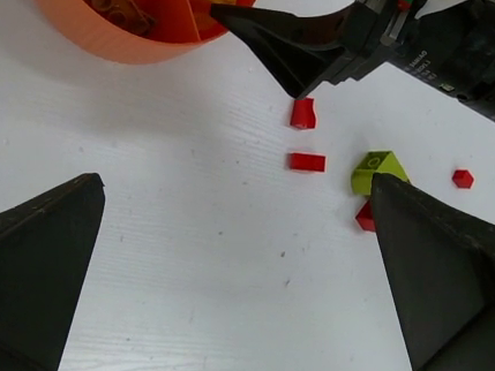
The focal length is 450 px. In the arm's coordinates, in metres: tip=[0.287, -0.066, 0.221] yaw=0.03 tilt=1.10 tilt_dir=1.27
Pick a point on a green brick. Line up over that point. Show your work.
Green brick: at (382, 161)
Spot straight below the gripper: (85, 186)
Offset right in the image: about 0.281 m
Offset up in the image: about 0.024 m
Image right, in the arm's axes = (cos(yaw), sin(yaw)) = (cos(0.03), sin(0.03)) = (1.000, 0.030)
Image up, in the arm's axes = (-sin(yaw), cos(yaw)) = (-0.030, 1.000)
Move = offset right * image right + offset up * image up = 0.281 * (1.000, 0.030) + 0.024 * (-0.030, 1.000) = (0.280, 0.032) m
Target = tip + move = (0.287, -0.066) + (0.280, 0.032) = (0.567, -0.034) m
Distance to move = sqrt(0.280^2 + 0.032^2) = 0.282 m
Lined up to begin with (within 0.02 m)? 0.282 >= 0.02, so no
